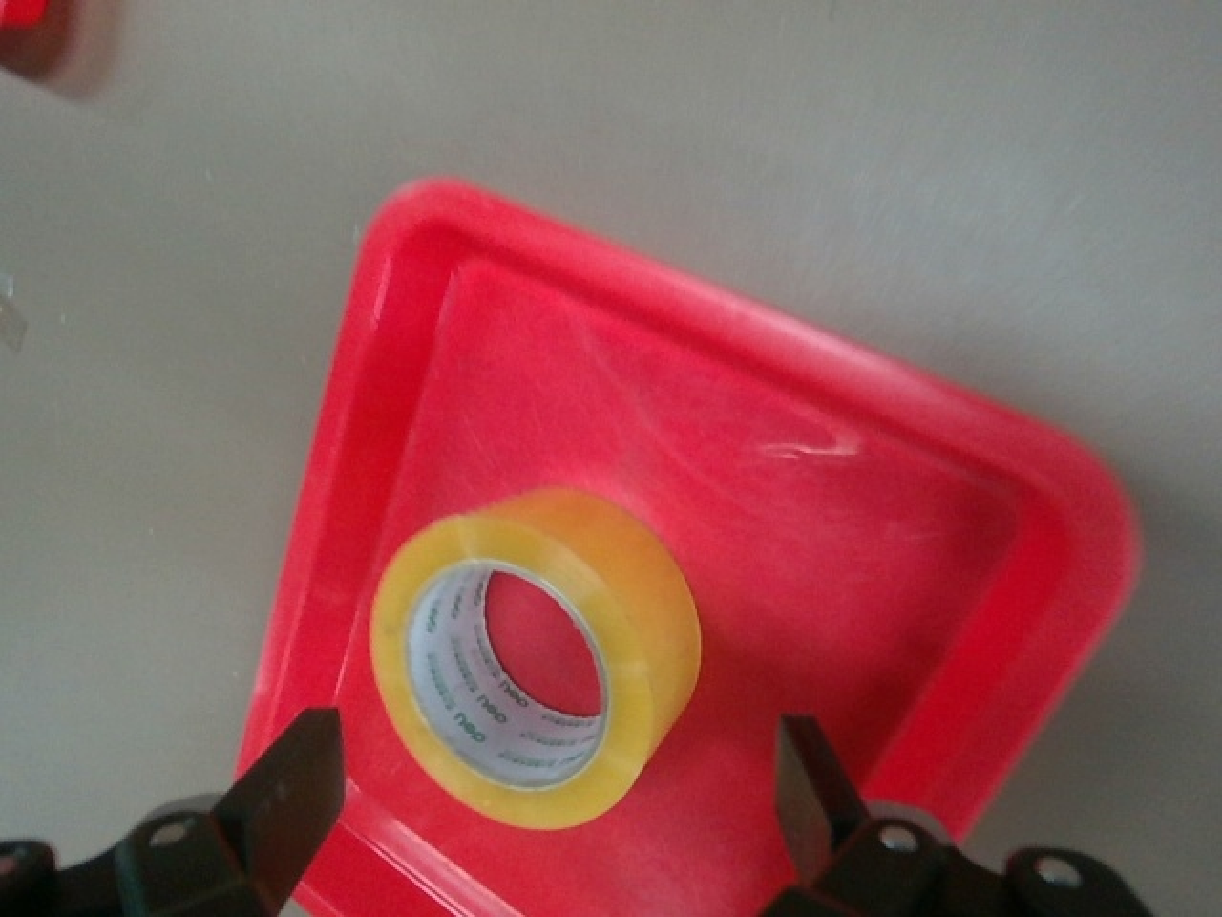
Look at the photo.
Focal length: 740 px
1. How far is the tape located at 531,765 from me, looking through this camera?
26.6 centimeters
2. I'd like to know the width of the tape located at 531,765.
11.9 centimeters
